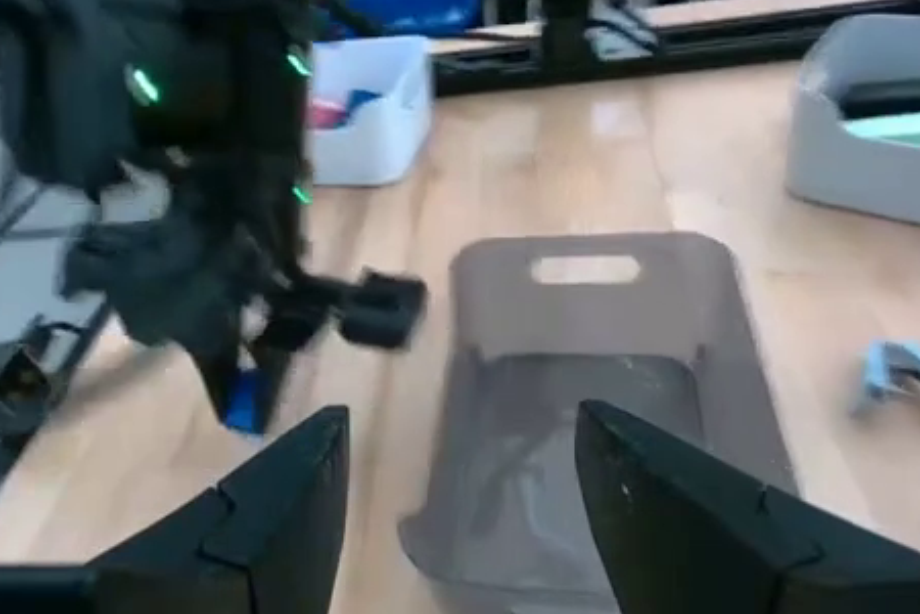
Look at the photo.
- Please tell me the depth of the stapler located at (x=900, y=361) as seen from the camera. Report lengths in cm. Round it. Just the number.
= 33
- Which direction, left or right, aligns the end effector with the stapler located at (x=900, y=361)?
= right
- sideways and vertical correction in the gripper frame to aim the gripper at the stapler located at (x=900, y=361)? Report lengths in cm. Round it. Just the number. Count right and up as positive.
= (24, -8)
